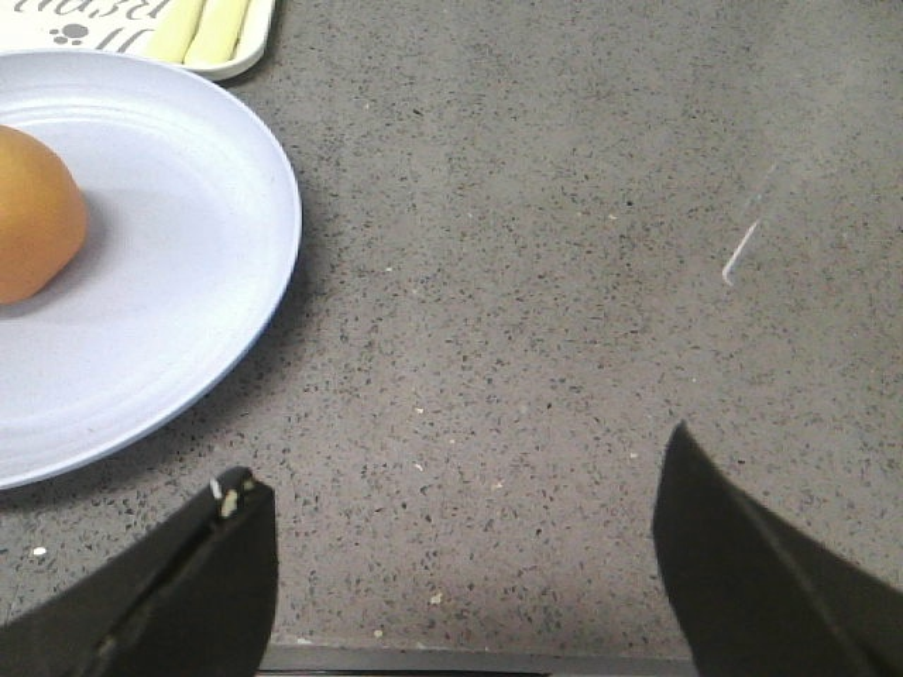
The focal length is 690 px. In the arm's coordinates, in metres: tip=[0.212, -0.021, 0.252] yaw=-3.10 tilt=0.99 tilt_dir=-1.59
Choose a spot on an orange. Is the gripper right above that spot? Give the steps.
Orange: pixel (43, 203)
Going straight down, the gripper lands at: (429, 669)
Gap right in the image ≈ -0.148 m
Gap up in the image ≈ 0.151 m
Image right, in the arm's axes = (cos(yaw), sin(yaw)) = (cos(-3.10), sin(-3.10)) = (-0.999, -0.042)
Image up, in the arm's axes = (-sin(yaw), cos(yaw)) = (0.042, -0.999)
Move = gap right · image right + gap up · image up = -0.148 · (-0.999, -0.042) + 0.151 · (0.042, -0.999) = (0.154, -0.145) m
Target = tip + move = (0.212, -0.021) + (0.154, -0.145) = (0.366, -0.166) m
Length of the move = √(0.154² + (-0.145)²) = 0.212 m
Lined up (within 0.02 m)? 0.212 ≥ 0.02, so no
